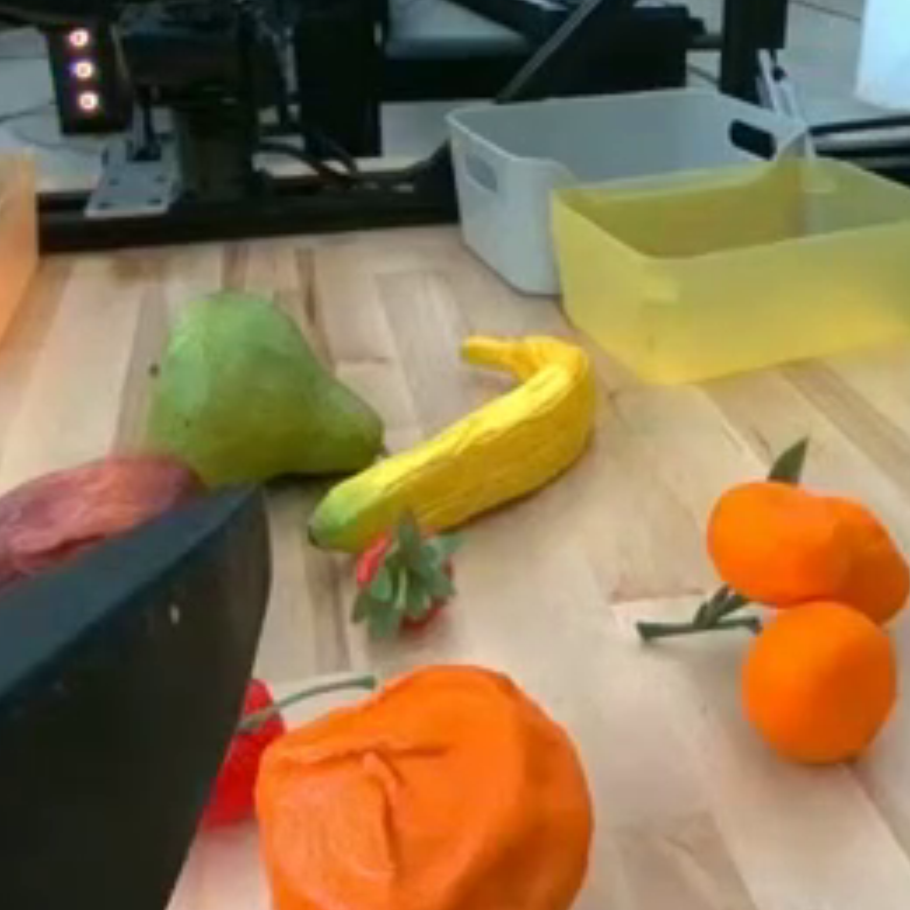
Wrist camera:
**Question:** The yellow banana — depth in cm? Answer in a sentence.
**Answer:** The estimated depth of the yellow banana from the camera is 43.5 centimeters.

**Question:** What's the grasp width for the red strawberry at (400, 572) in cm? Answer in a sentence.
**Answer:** The breadth of the red strawberry at (400, 572) is about 3.0 centimeters.

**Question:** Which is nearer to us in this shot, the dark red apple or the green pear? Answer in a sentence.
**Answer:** Between the green pear and the dark red apple, the nearer to the camera turns out to be the dark red apple.

